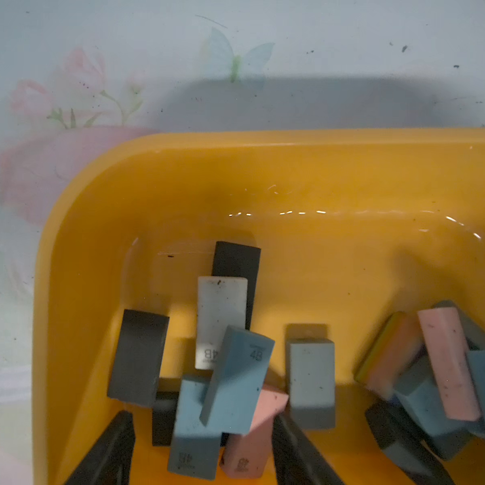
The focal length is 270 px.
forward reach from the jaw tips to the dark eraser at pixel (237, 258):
2.8in.
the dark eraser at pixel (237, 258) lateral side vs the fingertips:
Right.
